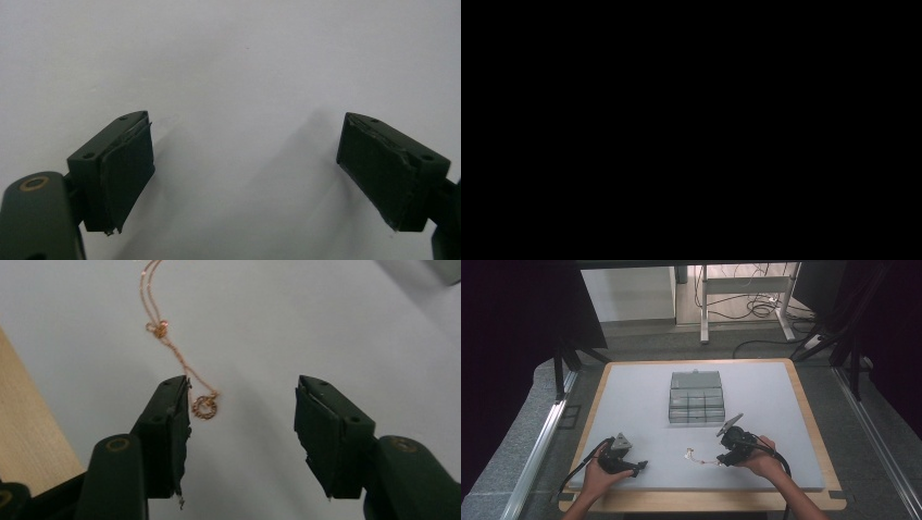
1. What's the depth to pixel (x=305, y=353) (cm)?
Its depth is about 15 centimeters.
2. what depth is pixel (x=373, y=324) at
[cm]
15 centimeters or so.
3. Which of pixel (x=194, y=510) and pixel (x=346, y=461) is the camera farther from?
Pixel (x=194, y=510) is further.
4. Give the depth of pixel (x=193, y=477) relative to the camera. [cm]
14 centimeters from the camera.
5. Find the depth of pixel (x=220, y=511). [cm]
Around 14 centimeters.
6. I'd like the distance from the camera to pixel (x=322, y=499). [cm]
It's 14 centimeters away.
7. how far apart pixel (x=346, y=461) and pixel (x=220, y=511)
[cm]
Straight line: 9 centimeters.
